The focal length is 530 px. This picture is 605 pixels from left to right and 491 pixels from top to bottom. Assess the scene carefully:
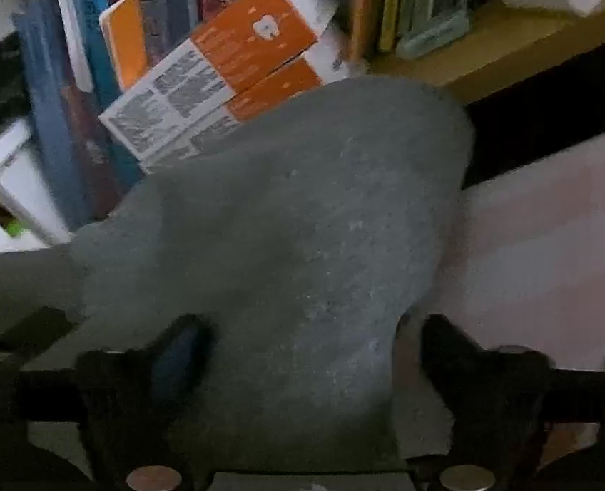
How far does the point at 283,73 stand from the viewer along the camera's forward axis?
25.5 cm

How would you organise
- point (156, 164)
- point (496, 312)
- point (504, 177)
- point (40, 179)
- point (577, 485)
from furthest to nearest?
point (40, 179), point (156, 164), point (504, 177), point (496, 312), point (577, 485)

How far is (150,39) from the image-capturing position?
32.1 centimetres

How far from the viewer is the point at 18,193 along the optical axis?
468 millimetres

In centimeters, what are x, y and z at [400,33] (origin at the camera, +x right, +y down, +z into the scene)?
(5.2, -11.2, 26.3)

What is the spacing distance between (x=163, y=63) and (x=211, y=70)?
29 mm

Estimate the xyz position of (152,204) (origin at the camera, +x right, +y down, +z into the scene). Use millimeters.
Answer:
(-53, -14, 183)

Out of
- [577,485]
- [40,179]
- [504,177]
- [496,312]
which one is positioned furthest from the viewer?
[40,179]

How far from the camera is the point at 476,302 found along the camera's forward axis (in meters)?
0.178

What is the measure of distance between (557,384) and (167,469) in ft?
0.202

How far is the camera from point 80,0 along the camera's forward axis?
31.8 centimetres

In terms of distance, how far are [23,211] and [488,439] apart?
506mm

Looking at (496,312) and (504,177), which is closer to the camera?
(496,312)

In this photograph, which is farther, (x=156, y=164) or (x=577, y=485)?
(x=156, y=164)

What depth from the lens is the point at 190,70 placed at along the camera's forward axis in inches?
10.51

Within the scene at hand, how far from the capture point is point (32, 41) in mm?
368

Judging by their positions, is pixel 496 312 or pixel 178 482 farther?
pixel 496 312

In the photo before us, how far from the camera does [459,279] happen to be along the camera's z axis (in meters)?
0.191

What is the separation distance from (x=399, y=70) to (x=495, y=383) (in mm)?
208

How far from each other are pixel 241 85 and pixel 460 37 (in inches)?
4.49

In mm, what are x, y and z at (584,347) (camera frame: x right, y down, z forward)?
(80, 31, 136)

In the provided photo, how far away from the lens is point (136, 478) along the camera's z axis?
0.059 m

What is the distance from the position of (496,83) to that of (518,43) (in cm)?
2.1
